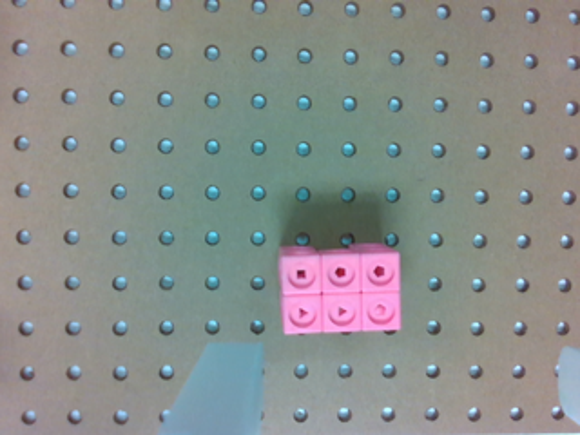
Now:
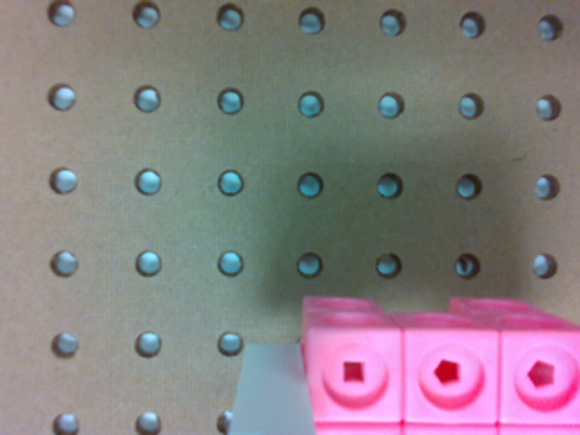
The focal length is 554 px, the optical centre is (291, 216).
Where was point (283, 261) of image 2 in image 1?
[287, 237]
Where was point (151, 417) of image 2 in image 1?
[214, 323]
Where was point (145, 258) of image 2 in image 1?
[210, 235]
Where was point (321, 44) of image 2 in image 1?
[309, 115]
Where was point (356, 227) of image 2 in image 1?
[328, 218]
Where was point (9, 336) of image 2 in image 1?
[136, 278]
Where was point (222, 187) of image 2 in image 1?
[253, 195]
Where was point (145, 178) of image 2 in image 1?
[210, 190]
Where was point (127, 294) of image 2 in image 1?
[201, 255]
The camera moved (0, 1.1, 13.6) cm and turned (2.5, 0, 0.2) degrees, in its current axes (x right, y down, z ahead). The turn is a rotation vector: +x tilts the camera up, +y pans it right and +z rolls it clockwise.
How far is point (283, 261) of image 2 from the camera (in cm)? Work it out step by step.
In image 1: (287, 237)
Lens distortion: small
With the camera's turn undone = (287, 237) rotated by (-2.5, 0, -0.2) degrees = (287, 261)
Shift in x = 287 - 283 = 4 px, too small to triangulate
Depth ≈ 17.6 cm
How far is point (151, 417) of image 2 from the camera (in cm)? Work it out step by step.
In image 1: (214, 323)
Lens distortion: small
With the camera's turn undone = (214, 323) rotated by (-2.5, 0, -0.2) degrees = (214, 349)
Shift in y = 349 - 417 = -68 px
Pixels from centre = 349 - 216 = 133 px
Depth = (focal length × move down - pixels from centre × move ahead) / shift = (554 × 1.1 - 133 × 13.6) / (-68) = (609.4 - 1808.8) / (-68) = -1199.4 / (-68) = 17.6 cm
